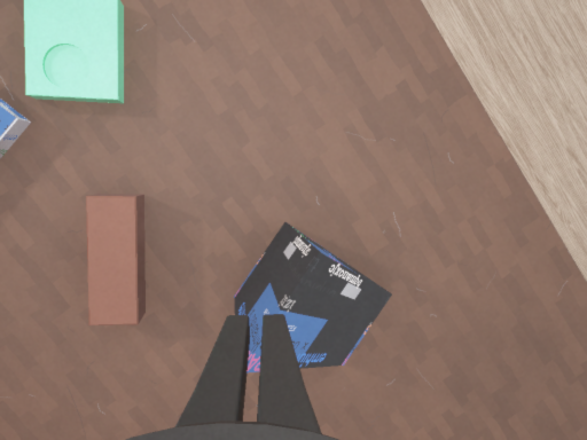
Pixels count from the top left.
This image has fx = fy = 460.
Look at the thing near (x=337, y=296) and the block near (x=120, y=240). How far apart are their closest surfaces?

Roughly 2.5 in

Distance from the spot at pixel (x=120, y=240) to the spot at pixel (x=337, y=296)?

Roughly 5.6 in

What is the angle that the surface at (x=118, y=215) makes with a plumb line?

Roughly 90 deg

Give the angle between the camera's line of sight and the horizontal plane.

Roughly 80 deg

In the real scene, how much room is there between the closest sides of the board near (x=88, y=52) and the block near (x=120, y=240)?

Roughly 2.4 in

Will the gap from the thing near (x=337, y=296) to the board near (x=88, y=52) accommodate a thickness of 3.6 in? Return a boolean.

True

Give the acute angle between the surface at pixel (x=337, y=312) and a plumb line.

Roughly 37 deg

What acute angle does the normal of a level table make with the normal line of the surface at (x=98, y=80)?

Roughly 0 deg

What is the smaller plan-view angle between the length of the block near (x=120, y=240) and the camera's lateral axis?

Roughly 89 deg

